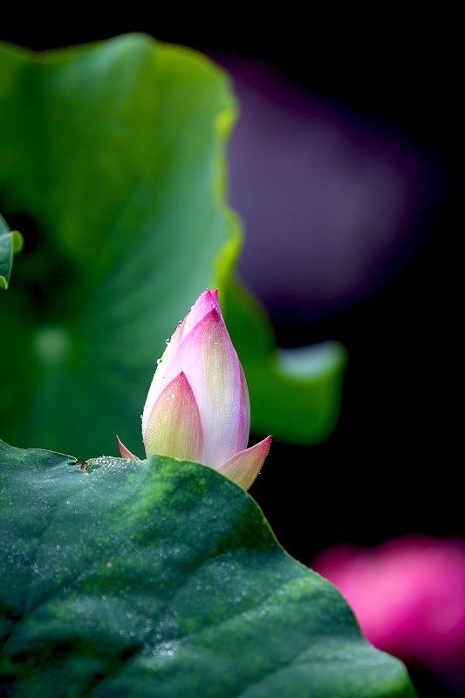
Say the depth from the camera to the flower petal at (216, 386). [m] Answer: Around 0.582 m.
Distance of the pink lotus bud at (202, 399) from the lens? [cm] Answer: Estimated at 58.6 cm.
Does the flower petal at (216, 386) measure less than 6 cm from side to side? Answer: Yes.
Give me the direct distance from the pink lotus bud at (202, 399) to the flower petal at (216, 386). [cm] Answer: I'd say 1.0 cm.
